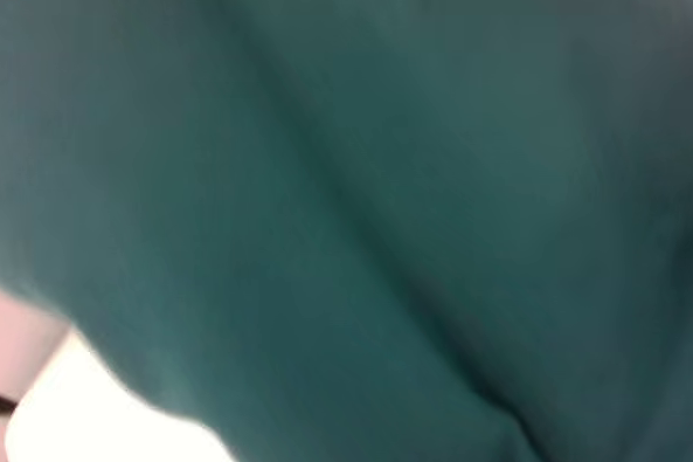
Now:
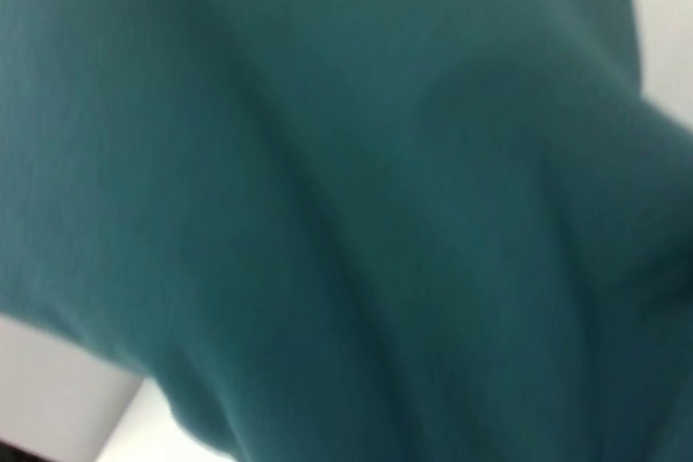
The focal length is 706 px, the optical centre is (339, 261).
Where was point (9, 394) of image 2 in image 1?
out of view
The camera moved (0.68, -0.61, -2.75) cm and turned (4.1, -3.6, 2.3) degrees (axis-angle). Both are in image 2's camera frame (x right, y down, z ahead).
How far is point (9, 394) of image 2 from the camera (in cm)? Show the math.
In image 1: out of view, so can't triangulate
Depth ≈ 65.8 cm
